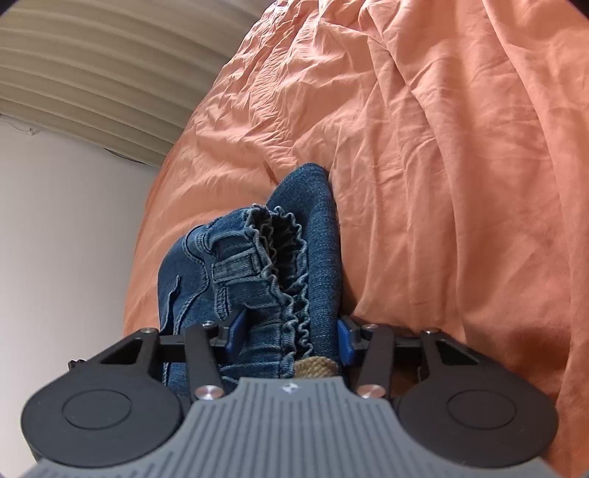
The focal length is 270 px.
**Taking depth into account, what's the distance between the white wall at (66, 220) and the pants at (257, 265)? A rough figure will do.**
68 in

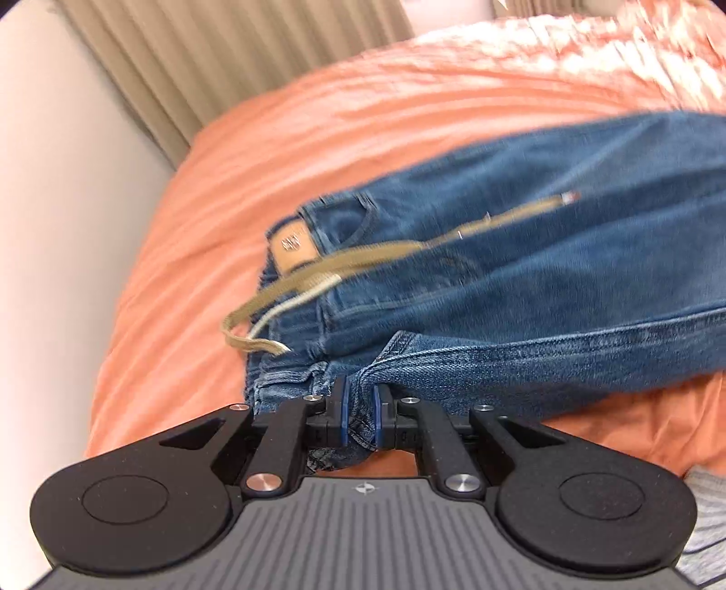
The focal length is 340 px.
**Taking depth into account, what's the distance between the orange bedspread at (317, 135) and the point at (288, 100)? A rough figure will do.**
15 in

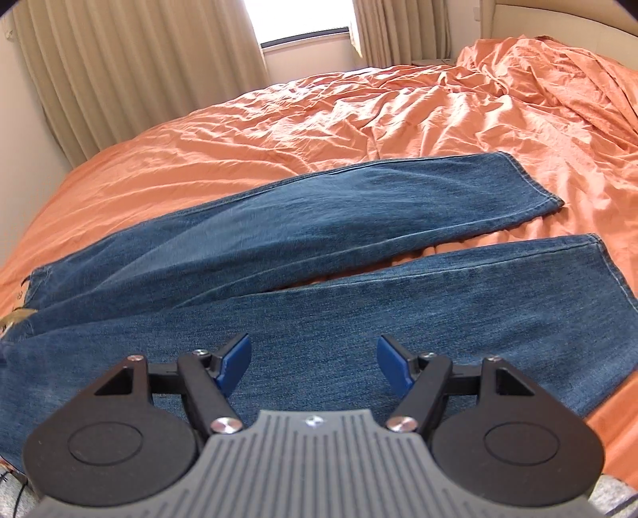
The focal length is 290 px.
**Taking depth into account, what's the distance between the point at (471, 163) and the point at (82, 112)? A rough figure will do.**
79 in

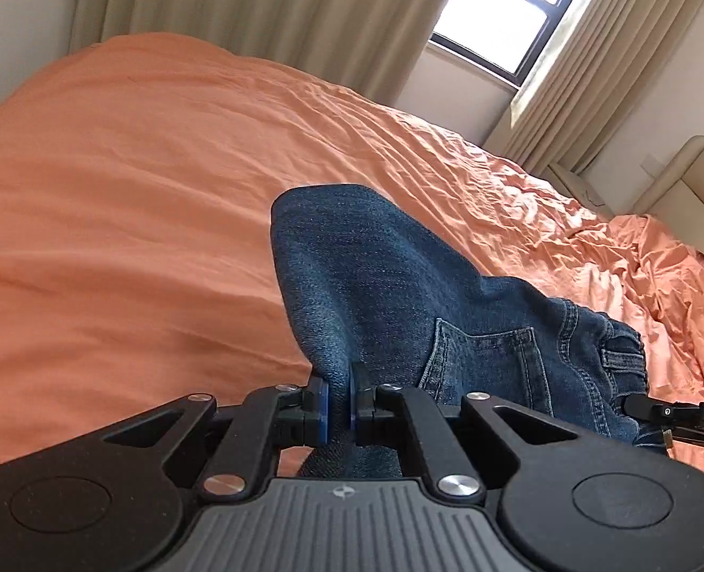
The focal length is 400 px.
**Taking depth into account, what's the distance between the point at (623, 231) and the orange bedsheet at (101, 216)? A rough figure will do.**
63 in

